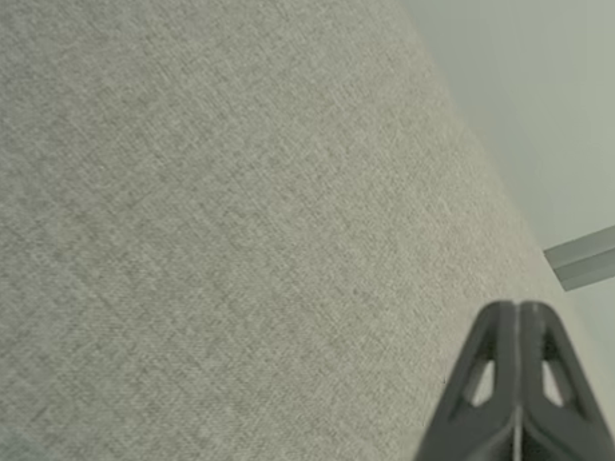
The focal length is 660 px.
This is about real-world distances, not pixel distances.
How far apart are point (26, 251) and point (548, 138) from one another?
61.0 cm

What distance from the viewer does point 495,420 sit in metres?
0.072

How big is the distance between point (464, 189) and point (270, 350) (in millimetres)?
185

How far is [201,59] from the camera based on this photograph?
23.6 cm

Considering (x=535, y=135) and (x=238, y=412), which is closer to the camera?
(x=238, y=412)

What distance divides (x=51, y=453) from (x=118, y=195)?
0.226 feet

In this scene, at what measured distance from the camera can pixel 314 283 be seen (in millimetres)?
234

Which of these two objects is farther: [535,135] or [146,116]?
[535,135]

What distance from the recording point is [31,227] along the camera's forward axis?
17.5 centimetres

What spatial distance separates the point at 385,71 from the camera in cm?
33.4

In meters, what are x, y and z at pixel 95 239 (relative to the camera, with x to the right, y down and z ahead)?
(-0.051, 0.003, 0.184)

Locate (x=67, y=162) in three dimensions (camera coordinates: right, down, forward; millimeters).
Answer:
(-58, -17, 187)

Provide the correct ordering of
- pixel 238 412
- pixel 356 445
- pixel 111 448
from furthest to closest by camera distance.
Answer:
pixel 356 445 > pixel 238 412 > pixel 111 448

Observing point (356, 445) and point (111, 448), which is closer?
point (111, 448)

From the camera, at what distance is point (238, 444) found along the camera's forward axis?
190 millimetres

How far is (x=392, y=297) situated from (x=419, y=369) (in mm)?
31

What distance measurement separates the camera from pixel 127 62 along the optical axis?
0.701 feet

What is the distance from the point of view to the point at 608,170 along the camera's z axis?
2.181 ft

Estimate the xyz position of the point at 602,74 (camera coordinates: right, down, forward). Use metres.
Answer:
(0.294, -0.162, 0.623)

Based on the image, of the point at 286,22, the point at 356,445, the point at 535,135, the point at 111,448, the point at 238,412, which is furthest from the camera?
the point at 535,135

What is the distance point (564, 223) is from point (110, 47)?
2.021ft

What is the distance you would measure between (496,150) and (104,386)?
0.611 meters

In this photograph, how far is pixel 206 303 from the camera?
0.657 feet
